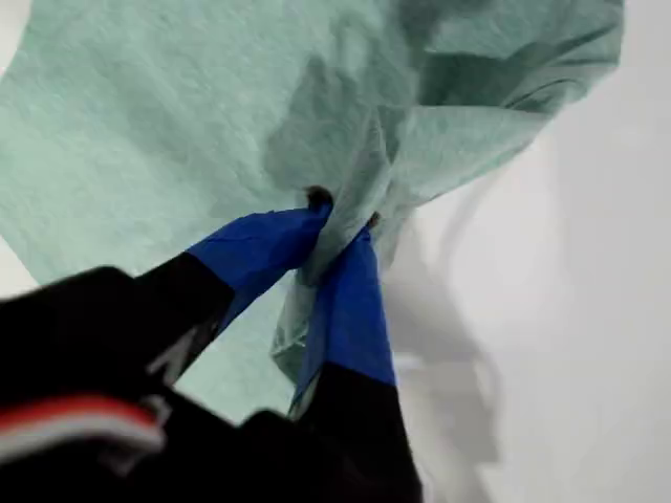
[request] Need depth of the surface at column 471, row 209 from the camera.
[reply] Approximately 20.1 cm
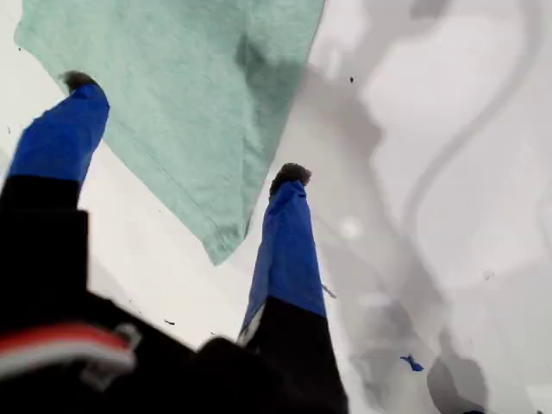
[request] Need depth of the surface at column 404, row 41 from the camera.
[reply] Approximately 20.1 cm
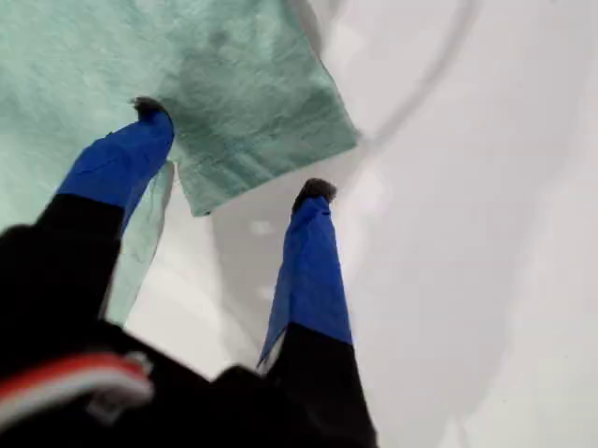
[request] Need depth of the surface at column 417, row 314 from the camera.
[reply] Approximately 22.0 cm
